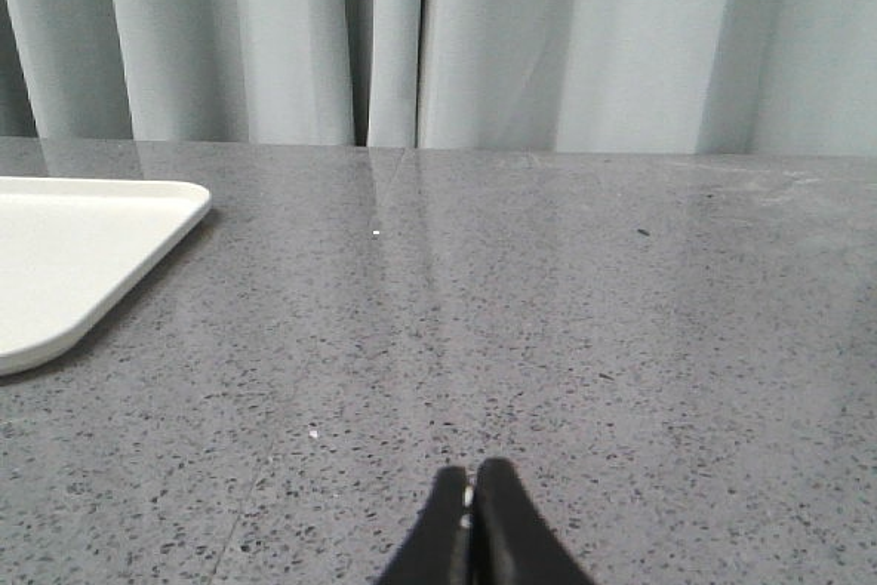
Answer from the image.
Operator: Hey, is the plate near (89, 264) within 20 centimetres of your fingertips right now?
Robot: No.
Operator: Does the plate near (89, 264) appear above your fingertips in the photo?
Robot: Yes.
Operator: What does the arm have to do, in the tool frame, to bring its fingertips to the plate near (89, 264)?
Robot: 19.8 centimetres to the left, then 3.5 centimetres down, then 26.9 centimetres forward.
